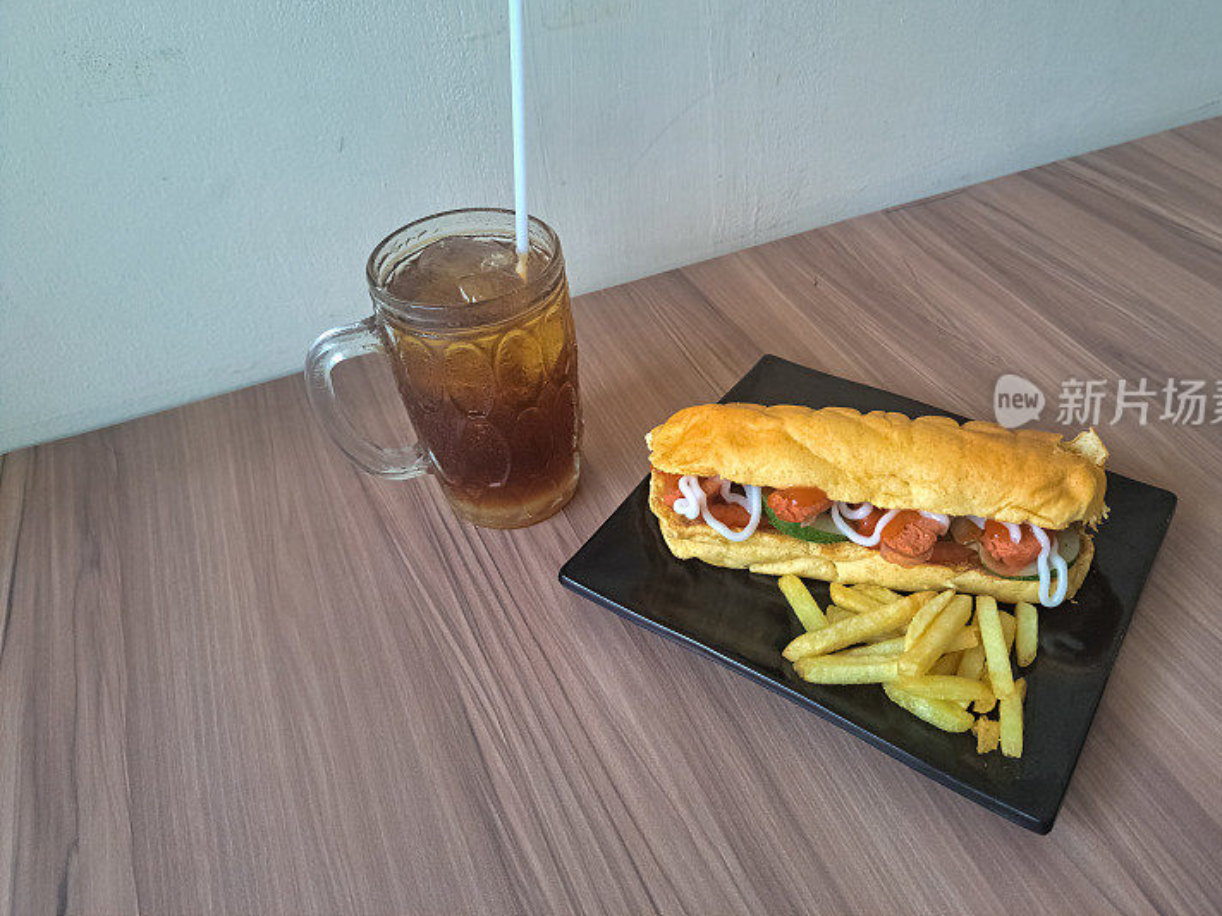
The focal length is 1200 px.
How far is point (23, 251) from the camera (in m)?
0.549
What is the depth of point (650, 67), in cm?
62.9
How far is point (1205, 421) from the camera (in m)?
0.591
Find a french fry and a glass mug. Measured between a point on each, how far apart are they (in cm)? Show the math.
French fry: pixel (853, 629), depth: about 46.6 cm
Glass mug: pixel (468, 366), depth: about 48.1 cm
Offset in the image plane: about 18.3 cm
Depth offset = 48.1 - 46.6 = 1.5 cm
Total distance = sqrt(offset in the image plane^2 + depth offset^2) = sqrt(18.3^2 + 1.5^2) = 18.4 cm
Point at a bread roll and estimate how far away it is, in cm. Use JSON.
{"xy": [891, 459], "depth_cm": 49.0}
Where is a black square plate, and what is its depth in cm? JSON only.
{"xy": [863, 712], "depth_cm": 44.8}
